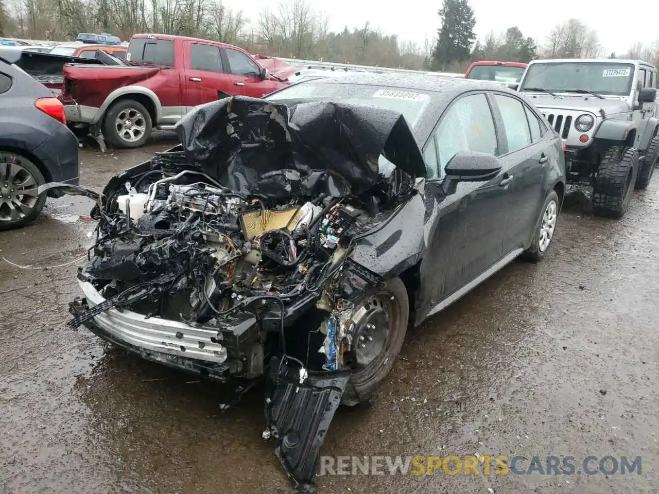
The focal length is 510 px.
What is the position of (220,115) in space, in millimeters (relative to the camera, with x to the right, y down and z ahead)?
(-692, -839, 3248)

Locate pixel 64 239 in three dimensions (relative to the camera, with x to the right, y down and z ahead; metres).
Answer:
(-2.72, -0.08, 5.25)

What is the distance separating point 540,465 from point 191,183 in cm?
268

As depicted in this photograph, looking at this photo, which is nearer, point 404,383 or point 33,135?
point 404,383

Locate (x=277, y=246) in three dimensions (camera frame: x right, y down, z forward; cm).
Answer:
(-28, 0, 280)

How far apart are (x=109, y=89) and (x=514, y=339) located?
321 inches

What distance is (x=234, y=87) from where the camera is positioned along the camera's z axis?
10.8 meters

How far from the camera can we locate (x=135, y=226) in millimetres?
2957

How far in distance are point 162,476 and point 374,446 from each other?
3.48 ft

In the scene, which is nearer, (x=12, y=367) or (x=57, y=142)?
(x=12, y=367)

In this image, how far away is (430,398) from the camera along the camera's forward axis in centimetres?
312

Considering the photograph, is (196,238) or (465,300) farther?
(465,300)

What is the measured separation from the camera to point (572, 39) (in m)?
50.6

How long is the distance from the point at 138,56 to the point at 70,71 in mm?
2002

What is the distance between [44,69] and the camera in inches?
374

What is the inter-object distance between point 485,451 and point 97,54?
1098cm

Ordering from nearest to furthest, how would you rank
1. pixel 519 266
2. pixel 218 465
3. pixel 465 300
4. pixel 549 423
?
pixel 218 465
pixel 549 423
pixel 465 300
pixel 519 266

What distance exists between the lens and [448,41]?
4916 cm

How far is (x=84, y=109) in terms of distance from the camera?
8914mm

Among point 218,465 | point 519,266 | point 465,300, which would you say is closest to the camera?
point 218,465

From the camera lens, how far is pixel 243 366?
249 centimetres

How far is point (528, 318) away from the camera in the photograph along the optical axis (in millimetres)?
4230

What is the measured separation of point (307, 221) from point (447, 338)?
158 cm
